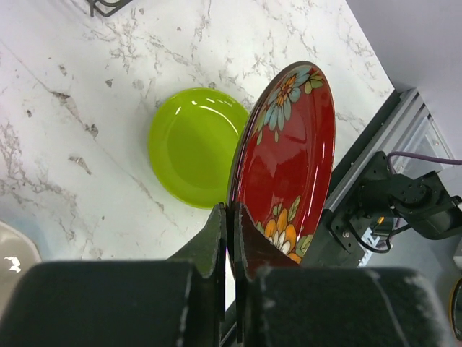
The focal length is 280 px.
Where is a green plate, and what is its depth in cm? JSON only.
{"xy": [192, 144], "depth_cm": 35.2}
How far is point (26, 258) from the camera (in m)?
0.259
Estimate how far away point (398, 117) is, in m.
0.579
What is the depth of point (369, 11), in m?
0.571
